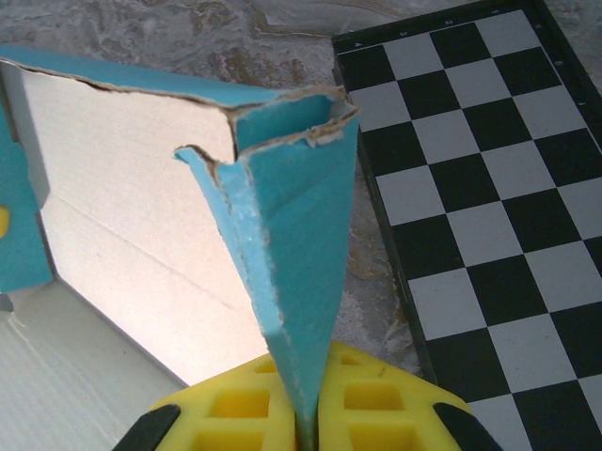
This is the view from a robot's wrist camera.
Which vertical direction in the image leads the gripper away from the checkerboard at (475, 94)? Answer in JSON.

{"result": "down"}

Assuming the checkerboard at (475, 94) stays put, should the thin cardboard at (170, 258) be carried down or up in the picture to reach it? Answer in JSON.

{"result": "up"}

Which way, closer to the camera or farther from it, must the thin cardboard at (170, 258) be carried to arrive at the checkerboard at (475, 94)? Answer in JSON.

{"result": "farther"}

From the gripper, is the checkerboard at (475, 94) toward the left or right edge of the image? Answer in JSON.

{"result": "right"}

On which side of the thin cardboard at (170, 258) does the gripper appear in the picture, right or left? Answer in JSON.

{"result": "right"}

